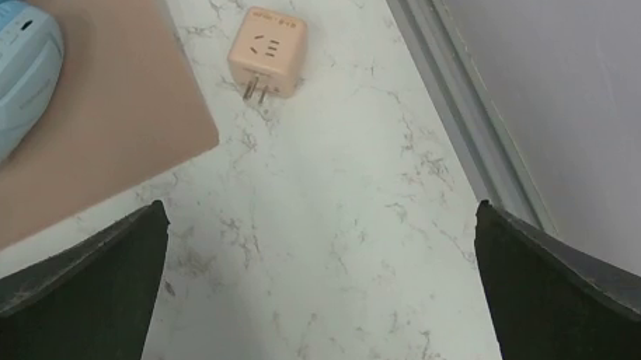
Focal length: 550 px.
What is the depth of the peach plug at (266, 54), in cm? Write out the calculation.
True size ≈ 7.4 cm
Opposite edges: (256, 91), (278, 13)
Apparent size = sqrt((278 - 256)^2 + (91 - 13)^2) = 81 px
Depth = focal length * true size / apparent size = 550 * 7.4 / 81 = 50.2 cm
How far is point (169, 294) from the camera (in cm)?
45.6
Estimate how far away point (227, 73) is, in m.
0.524
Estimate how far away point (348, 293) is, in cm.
46.1
